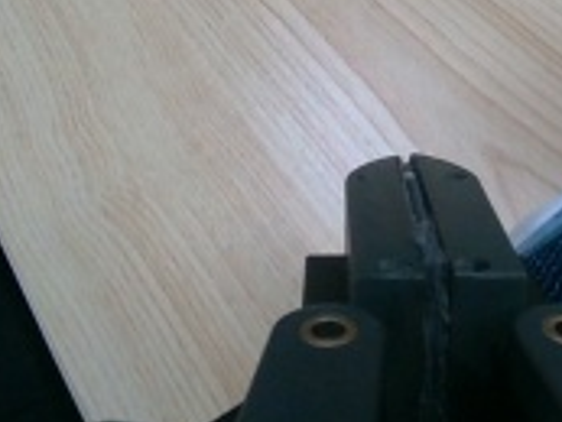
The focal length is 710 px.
Operator: Which one is less deep in the scene, point (60, 361) or point (524, 355)?
Robot: Point (524, 355).
Operator: Who's farther from the camera here, point (144, 73) or point (79, 293)?
Robot: Point (144, 73).
Operator: What distance separates point (95, 92) from the camera? No need to be exact.
Robot: 18 cm.
Operator: How far back from the lens is point (368, 76)? No need to be exact.
Robot: 17 cm.
Operator: Estimate depth: point (394, 21). No need to be exact.
Robot: 18 cm.
